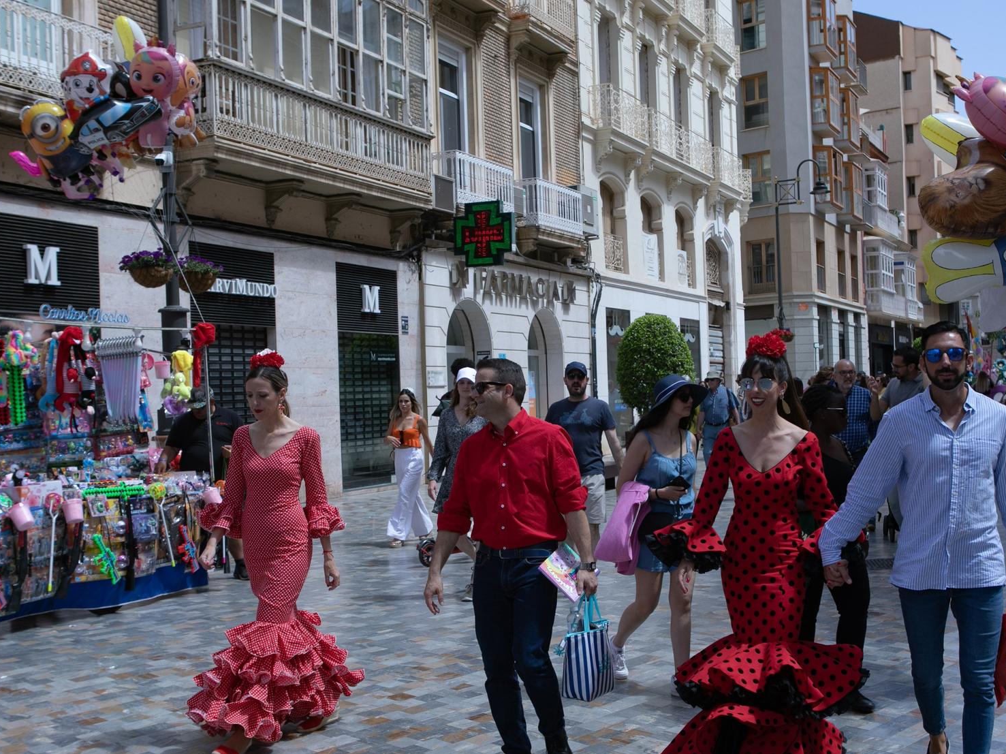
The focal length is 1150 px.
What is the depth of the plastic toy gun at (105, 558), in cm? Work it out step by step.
Edge pixels: (100, 533), (112, 583)
Real size ≈ 39.7 cm
Size in the image = sqrt((112 - 100)^2 + (583 - 533)^2) = 51 px
Distance = focal length * real size / size in the image = 1150 * 39.7 / 51 = 895.2 cm
